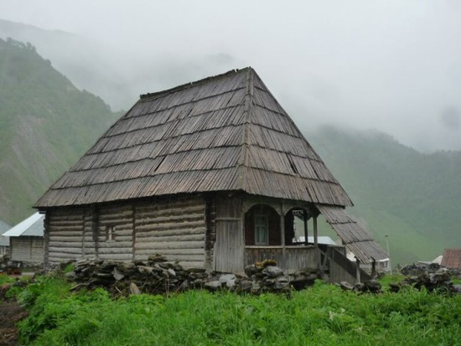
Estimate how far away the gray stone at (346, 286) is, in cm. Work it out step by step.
Opposite edges: (339, 282), (352, 290)
True span ≈ 34.6 cm
Span in the image = √((352 - 339)² + (290 - 282)²) = 15 px
Focal length ≈ 460 px
Distance from the camera = focal length × true span / span in the image = 460 × 34.6 / 15 = 1061.1 cm
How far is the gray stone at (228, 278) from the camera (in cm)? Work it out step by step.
Opposite edges: (218, 279), (235, 277)
True span ≈ 40.3 cm
Span in the image = √((235 - 218)² + (279 - 277)²) = 17 px
Distance from the camera = focal length × true span / span in the image = 460 × 40.3 / 17 = 1090.5 cm
